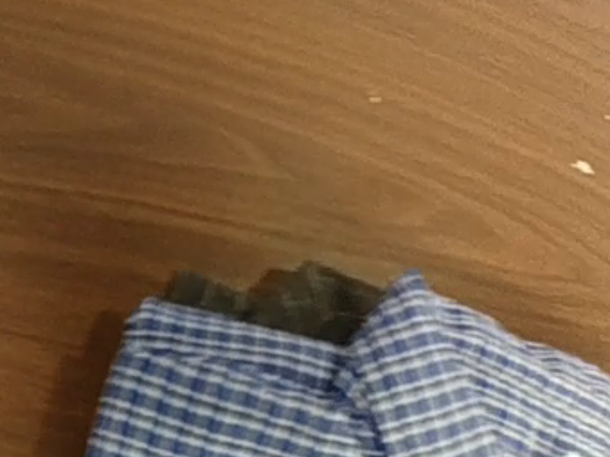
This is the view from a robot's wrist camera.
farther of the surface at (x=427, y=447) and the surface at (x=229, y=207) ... the surface at (x=229, y=207)
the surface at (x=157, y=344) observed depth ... 0.172m
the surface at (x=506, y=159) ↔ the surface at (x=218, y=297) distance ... 0.165m
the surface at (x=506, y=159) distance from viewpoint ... 0.294m
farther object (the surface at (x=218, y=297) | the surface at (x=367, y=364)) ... the surface at (x=218, y=297)
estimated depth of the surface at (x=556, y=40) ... 0.336m
